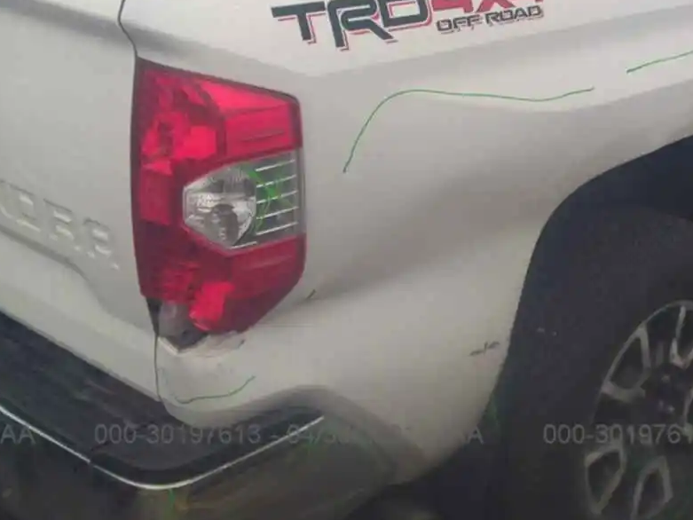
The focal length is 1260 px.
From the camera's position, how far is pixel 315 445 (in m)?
2.13

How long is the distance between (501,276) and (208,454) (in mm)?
621

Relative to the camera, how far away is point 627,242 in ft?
8.49

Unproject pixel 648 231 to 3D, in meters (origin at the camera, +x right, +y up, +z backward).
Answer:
(0.64, 0.06, -2.64)

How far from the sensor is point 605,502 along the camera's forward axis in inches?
109

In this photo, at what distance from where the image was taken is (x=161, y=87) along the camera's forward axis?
6.16 feet

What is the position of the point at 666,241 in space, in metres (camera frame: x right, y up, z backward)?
(0.68, 0.03, -2.64)

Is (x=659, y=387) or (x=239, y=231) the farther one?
(x=659, y=387)

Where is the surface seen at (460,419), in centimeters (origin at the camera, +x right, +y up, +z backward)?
(21, -29, -238)

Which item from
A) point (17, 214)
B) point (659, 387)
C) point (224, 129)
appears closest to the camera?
point (224, 129)

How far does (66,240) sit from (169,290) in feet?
0.81

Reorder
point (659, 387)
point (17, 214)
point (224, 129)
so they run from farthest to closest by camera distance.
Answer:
point (659, 387)
point (17, 214)
point (224, 129)

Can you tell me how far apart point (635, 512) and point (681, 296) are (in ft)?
1.66

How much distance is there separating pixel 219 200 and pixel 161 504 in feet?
1.56

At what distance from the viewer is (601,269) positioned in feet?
8.31

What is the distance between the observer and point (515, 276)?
236cm

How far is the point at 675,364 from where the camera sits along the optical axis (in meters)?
2.80

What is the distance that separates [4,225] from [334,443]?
69cm

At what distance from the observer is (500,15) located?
214 centimetres

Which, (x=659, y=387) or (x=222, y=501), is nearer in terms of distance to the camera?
(x=222, y=501)

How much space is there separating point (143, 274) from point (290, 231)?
232 millimetres

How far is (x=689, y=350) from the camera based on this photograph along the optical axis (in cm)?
283
